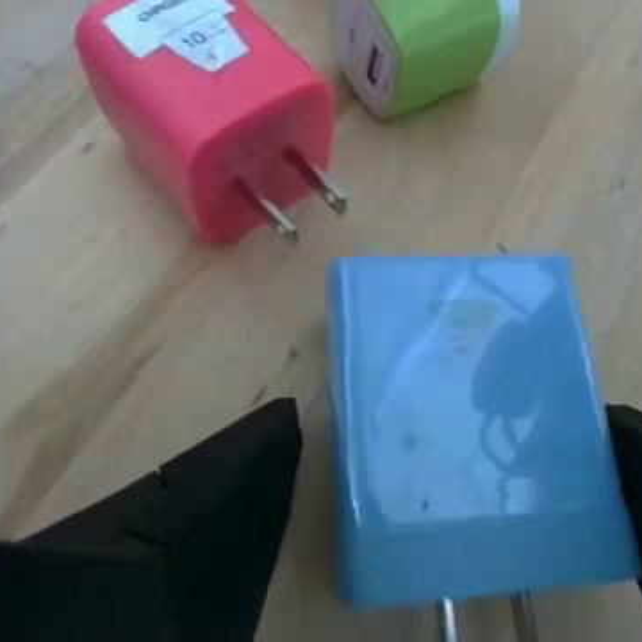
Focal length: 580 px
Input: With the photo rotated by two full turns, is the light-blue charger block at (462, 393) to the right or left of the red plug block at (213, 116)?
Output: Right.
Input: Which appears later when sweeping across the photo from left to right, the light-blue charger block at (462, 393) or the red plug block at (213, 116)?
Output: The light-blue charger block.
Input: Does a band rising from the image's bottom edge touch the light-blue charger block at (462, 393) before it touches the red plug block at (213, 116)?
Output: Yes.
